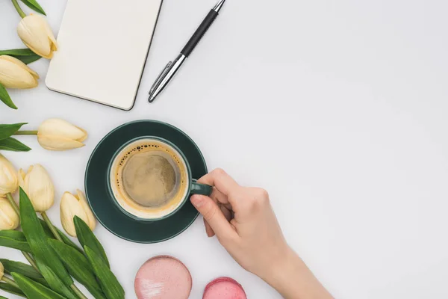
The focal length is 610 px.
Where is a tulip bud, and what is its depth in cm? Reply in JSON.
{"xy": [60, 135], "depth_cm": 69.7}
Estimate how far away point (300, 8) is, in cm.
73.3
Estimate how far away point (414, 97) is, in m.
0.752
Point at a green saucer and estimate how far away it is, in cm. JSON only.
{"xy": [107, 201], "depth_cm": 71.2}
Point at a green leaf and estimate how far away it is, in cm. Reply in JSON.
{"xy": [40, 241], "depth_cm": 68.0}
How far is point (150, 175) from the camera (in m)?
0.712
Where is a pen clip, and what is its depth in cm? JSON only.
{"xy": [160, 77], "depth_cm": 71.9}
